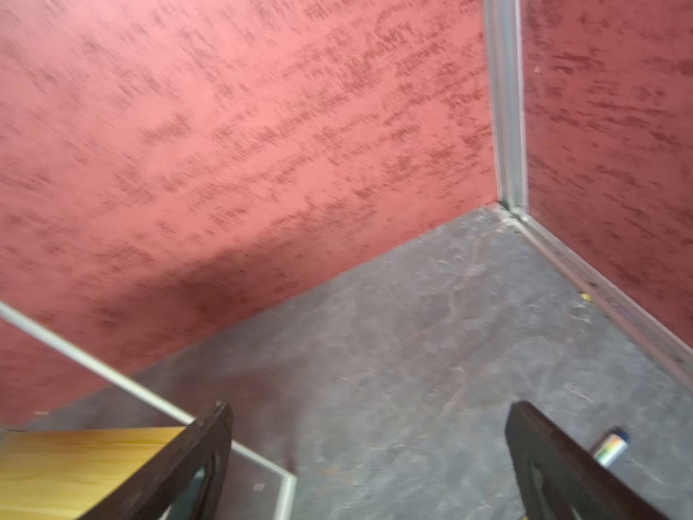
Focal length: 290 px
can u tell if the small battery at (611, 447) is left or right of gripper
right
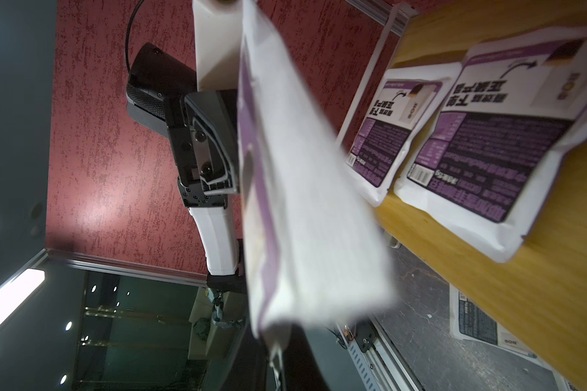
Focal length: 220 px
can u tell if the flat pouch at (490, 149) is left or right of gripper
right
